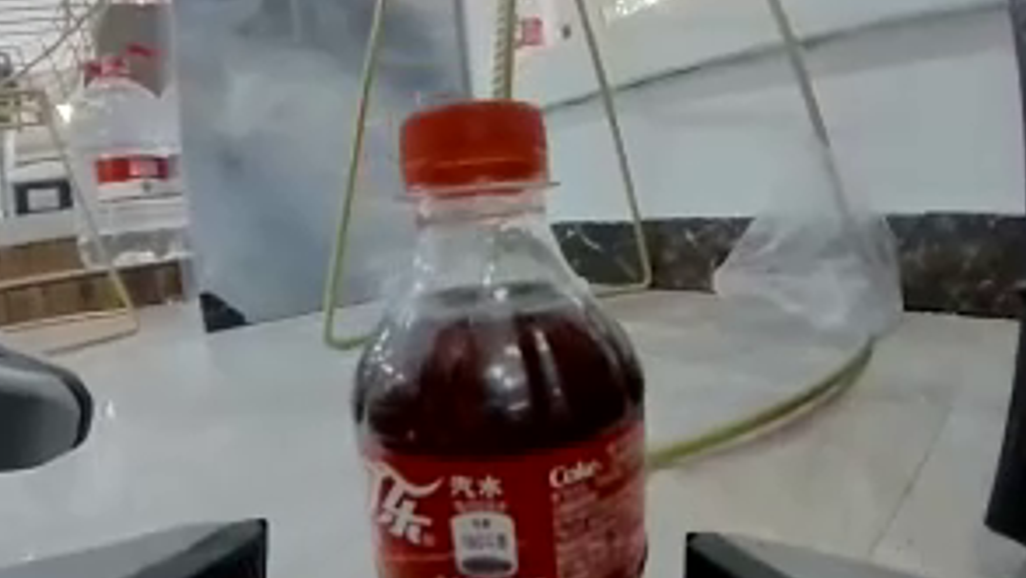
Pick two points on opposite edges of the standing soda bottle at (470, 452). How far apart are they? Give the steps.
Actual span ≈ 4.9 cm
Edges: (363, 456), (643, 447)
Span in pixels = √((643 - 363)² + (456 - 447)²) = 280 px
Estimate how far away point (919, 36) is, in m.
0.380
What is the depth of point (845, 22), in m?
0.429
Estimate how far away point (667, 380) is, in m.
0.373
